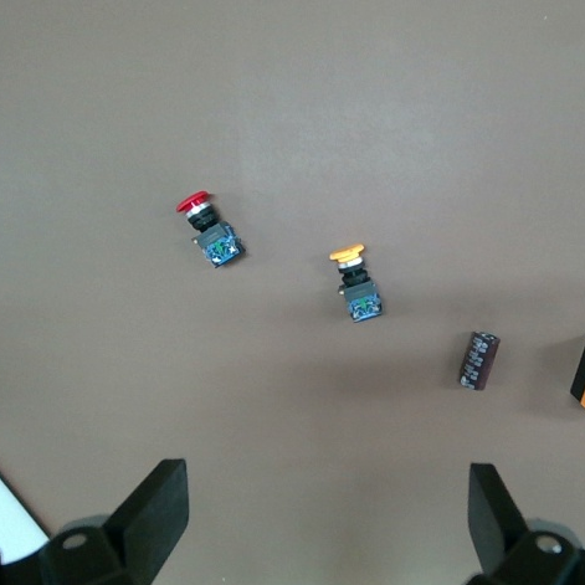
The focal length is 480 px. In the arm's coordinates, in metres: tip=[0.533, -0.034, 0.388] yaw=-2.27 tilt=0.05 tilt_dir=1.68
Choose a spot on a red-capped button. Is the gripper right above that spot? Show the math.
Red-capped button: pixel (200, 198)
Spot straight below the gripper: (361, 305)
Error right in the picture ≈ -0.170 m
Error up in the picture ≈ 0.116 m
Picture right, in the arm's axes = (cos(yaw), sin(yaw)) = (cos(-2.27), sin(-2.27)) = (-0.644, -0.765)
Picture up, in the arm's axes = (-sin(yaw), cos(yaw)) = (0.765, -0.644)
Move = error right * picture right + error up * picture up = -0.170 * (-0.644, -0.765) + 0.116 * (0.765, -0.644) = (0.198, 0.055) m
Goal = tip + move = (0.533, -0.034) + (0.198, 0.055) = (0.731, 0.021) m
Length of the move = sqrt(0.198^2 + 0.055^2) = 0.205 m
Lined up (within 0.02 m)? 0.205 >= 0.02, so no
